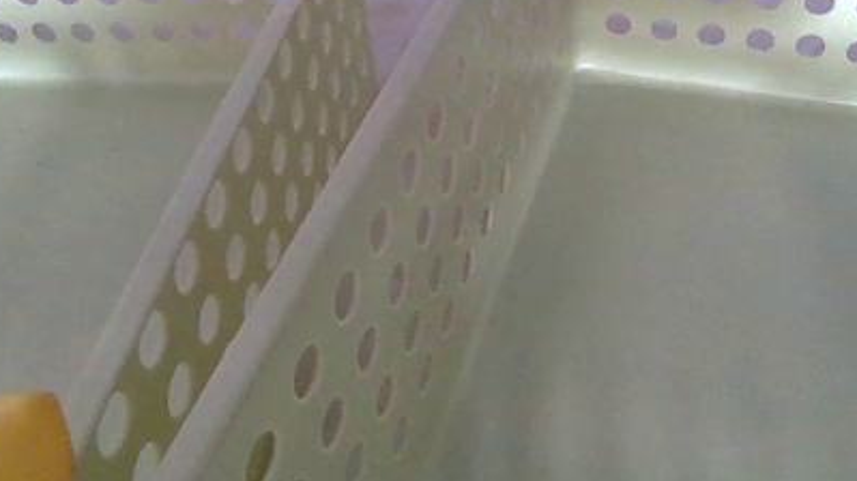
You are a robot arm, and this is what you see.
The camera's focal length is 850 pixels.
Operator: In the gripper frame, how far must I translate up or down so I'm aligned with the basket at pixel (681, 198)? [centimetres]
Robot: Move 5.2 centimetres down.
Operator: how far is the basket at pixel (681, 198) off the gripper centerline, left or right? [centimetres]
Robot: 5.6 centimetres right, more or less.
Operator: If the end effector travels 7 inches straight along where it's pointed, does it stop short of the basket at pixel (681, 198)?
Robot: no
